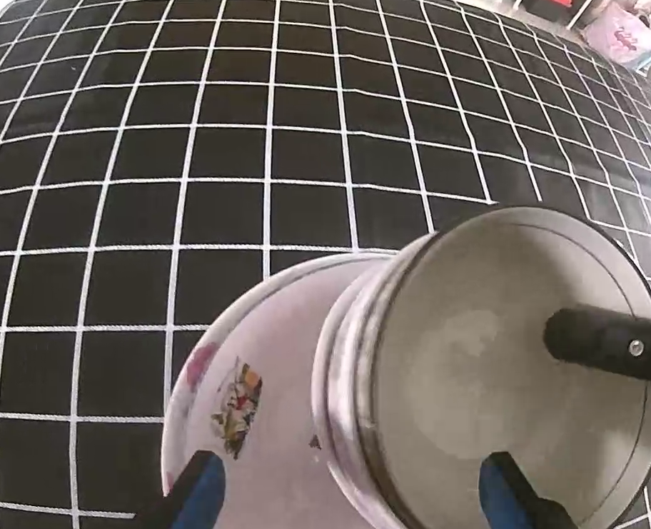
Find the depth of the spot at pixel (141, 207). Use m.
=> 0.202m
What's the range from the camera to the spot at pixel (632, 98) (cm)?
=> 39.8cm
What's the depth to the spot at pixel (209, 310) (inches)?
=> 7.2in
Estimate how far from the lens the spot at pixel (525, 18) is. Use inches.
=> 56.2in
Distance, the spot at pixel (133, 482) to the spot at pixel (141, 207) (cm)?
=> 12.7cm
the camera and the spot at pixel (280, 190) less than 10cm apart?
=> no
